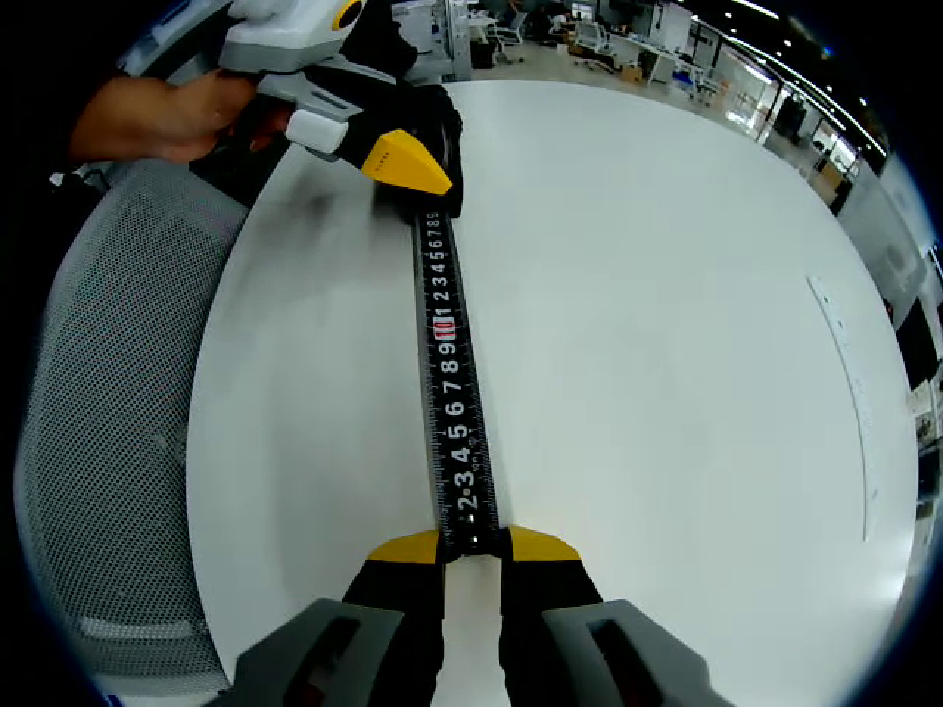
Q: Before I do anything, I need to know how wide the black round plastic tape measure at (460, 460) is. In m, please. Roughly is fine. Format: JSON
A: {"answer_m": 0.02}
